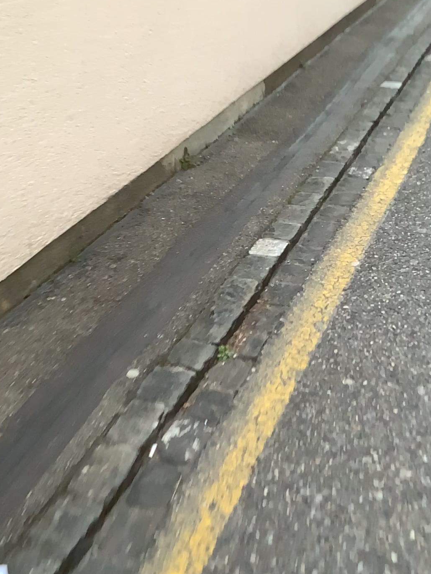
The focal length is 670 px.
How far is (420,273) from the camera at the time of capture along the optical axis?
7.71ft

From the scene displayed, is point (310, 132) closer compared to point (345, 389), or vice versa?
point (345, 389)

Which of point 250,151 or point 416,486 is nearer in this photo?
point 416,486

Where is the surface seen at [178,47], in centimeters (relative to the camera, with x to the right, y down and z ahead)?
(-17, -113, 311)

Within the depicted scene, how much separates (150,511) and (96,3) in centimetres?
184

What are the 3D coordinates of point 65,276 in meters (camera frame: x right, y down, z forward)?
(-0.55, -0.04, 2.44)

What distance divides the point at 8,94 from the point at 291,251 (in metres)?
1.17

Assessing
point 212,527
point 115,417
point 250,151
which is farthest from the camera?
point 250,151

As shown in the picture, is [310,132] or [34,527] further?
[310,132]

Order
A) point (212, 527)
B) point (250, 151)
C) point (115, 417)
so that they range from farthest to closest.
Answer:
point (250, 151), point (115, 417), point (212, 527)

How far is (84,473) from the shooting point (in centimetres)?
164

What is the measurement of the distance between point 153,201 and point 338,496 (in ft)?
5.76

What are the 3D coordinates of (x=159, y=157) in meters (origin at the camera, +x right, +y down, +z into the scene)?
(-0.26, -0.61, 3.11)

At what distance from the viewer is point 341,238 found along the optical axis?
8.65 feet

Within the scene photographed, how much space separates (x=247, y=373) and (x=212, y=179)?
1393mm

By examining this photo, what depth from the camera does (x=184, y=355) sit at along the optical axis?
2027mm

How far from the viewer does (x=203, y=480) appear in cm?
162

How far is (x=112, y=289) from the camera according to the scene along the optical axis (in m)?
2.35

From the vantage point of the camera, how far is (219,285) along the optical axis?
7.69ft

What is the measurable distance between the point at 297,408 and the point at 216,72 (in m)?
2.27

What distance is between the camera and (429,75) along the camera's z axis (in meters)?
4.48

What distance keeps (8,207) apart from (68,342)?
0.50 m

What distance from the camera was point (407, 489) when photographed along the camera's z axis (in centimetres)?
154
